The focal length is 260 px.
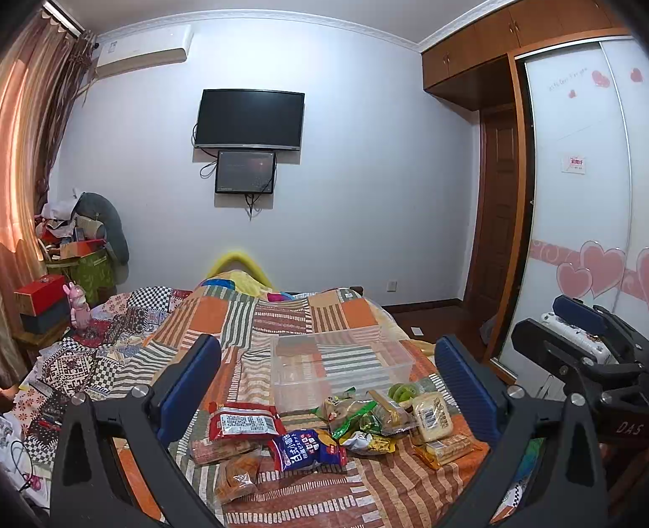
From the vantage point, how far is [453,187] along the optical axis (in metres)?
2.128

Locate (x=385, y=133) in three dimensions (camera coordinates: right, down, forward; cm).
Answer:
(48.4, -104.3, 184.2)

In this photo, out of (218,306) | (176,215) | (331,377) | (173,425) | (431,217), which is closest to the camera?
(173,425)

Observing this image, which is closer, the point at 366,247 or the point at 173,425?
the point at 173,425

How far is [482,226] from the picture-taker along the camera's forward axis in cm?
210.5

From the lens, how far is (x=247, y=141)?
1544 mm

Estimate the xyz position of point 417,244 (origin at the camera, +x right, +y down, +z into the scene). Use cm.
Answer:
(81.4, -17.3, 216.2)

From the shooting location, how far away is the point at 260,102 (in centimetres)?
148.8

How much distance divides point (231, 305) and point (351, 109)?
166.9cm

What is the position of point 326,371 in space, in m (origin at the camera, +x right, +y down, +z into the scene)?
(0.004, 0.230, 0.520)

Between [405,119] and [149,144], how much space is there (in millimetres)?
2023

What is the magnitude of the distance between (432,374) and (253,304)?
0.679m

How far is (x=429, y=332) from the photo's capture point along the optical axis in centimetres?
190.7

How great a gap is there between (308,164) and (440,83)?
1347mm

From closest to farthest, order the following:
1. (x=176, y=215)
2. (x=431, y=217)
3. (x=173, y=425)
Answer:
(x=173, y=425) → (x=176, y=215) → (x=431, y=217)

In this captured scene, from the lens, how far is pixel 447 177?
2.085 metres

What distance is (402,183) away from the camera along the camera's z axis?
198.3 centimetres

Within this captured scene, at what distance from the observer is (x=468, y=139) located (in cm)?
205.6

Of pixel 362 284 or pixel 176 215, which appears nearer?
pixel 176 215

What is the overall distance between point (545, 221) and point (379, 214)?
1.270 meters

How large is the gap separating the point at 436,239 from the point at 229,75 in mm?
2219

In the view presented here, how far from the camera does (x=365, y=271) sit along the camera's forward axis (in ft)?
6.857
